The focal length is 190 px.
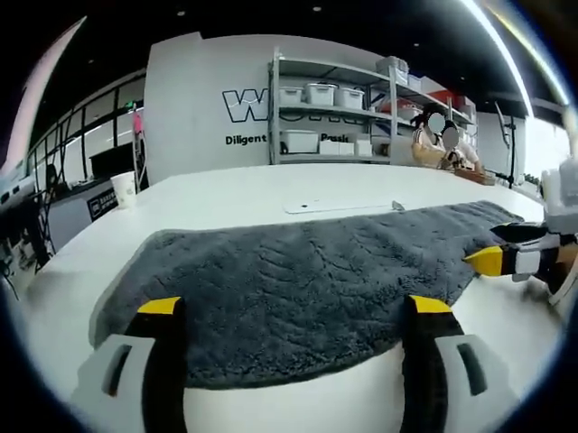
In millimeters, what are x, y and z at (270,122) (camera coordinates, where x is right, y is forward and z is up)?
(-283, 2245, 1213)

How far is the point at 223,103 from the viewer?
2.048 m

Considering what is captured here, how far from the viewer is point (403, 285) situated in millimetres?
125

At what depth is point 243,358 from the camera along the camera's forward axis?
0.250 ft

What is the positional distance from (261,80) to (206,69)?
787mm

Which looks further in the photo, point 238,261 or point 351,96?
point 351,96

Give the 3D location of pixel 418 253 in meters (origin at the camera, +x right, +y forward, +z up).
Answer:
(0.130, 0.164, -0.038)

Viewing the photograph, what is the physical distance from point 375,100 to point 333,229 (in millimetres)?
3186

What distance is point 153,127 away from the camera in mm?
1776

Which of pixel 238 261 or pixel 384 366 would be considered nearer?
pixel 384 366

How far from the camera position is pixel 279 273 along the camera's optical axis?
5.76 inches

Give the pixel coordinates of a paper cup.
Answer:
(122,188)

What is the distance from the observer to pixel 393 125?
2.005 meters

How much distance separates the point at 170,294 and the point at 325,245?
0.486 feet

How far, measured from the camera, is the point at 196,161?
2.192 metres

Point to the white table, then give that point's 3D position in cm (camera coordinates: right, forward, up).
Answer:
(226, 194), at (-14.5, 39.9, 4.8)

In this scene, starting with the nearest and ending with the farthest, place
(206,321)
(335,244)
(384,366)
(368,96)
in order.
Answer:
1. (384,366)
2. (206,321)
3. (335,244)
4. (368,96)

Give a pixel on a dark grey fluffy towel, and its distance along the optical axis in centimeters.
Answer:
(298, 280), 14.0 centimeters

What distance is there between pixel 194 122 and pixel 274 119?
1.133 m

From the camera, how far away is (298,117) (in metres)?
2.354
